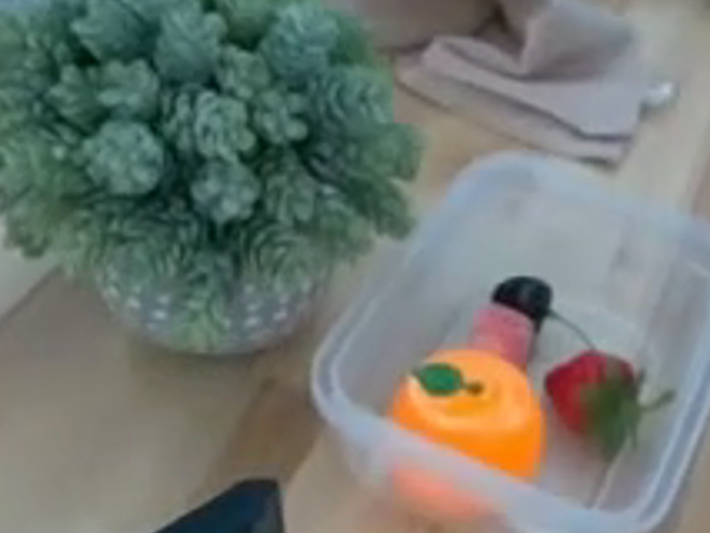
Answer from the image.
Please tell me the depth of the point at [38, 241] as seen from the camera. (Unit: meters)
Roughly 0.362 m.
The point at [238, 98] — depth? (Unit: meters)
Roughly 0.343 m.
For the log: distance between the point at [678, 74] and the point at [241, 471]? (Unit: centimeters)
Roughly 39.6 cm.
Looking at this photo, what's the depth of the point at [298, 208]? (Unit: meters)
Roughly 0.345 m.
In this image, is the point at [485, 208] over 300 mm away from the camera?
Yes.
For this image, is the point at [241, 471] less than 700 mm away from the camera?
Yes.
